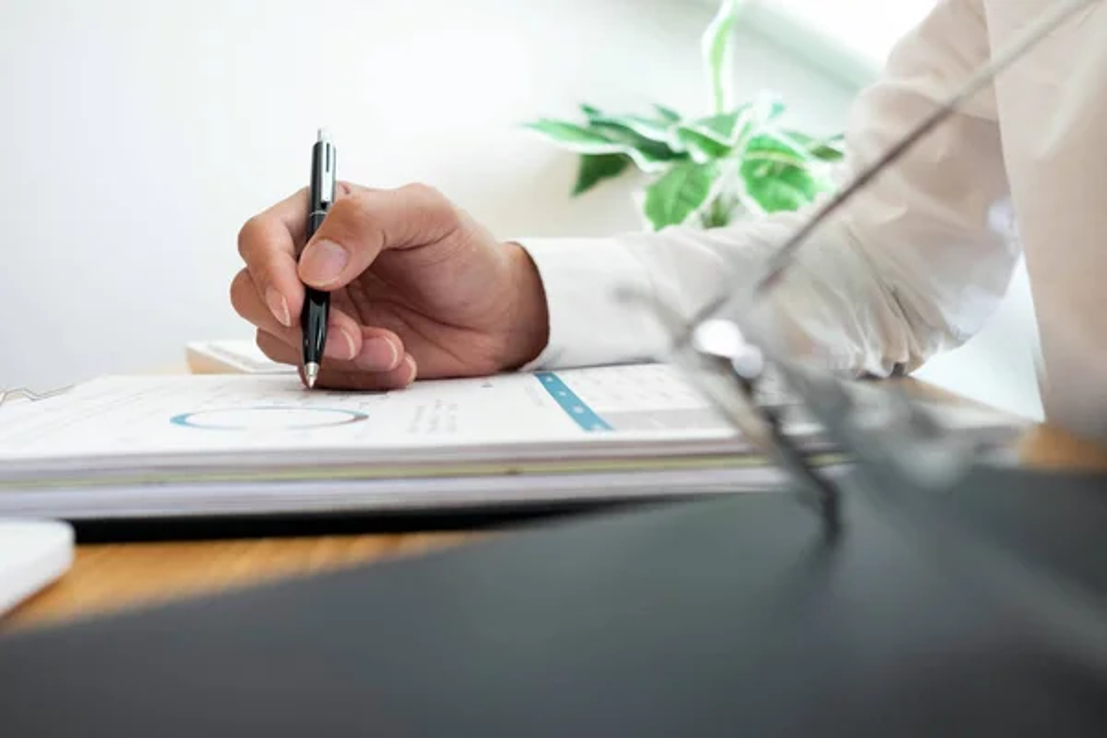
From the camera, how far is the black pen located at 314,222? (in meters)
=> roughly 0.870 meters
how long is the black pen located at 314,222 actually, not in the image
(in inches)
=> roughly 5.2 inches
